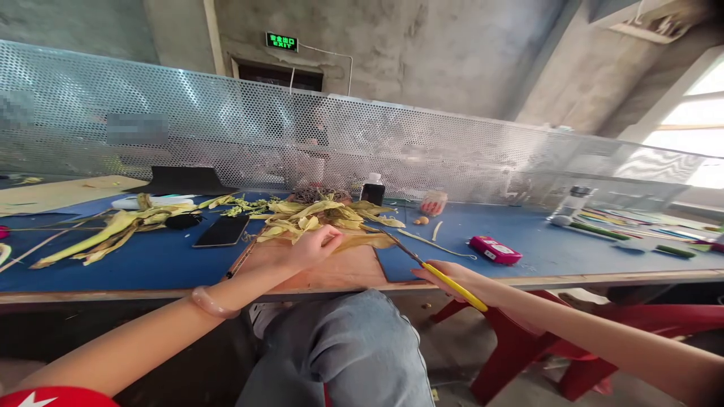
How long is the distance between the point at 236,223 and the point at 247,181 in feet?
1.284

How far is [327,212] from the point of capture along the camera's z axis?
2.003 ft

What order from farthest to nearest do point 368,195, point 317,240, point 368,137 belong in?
point 368,195 > point 368,137 > point 317,240

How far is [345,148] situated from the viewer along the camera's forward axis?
74.3 centimetres

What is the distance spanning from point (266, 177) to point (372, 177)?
1.520ft

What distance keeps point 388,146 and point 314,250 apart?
0.668 m

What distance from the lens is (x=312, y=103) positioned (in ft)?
2.126

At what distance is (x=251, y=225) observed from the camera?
0.471m

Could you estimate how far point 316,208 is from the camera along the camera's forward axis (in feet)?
1.717

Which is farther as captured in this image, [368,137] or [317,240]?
[368,137]

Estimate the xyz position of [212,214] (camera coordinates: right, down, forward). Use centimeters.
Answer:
(-38.3, 3.0, 48.6)

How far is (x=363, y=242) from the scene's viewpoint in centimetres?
32.1

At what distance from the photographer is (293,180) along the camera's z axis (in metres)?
0.791

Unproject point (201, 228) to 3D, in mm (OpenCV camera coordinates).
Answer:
(-360, 70, 424)

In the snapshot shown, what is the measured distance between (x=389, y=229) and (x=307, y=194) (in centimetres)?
37.3

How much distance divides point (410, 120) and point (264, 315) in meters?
0.973

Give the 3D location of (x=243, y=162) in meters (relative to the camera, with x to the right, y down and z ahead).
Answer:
(-0.447, -0.235, 0.723)

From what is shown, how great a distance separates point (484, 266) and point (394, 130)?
0.672 meters

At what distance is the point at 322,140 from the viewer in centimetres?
71.8

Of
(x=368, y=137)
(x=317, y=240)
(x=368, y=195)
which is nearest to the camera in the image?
(x=317, y=240)

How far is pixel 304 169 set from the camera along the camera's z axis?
76.9 centimetres
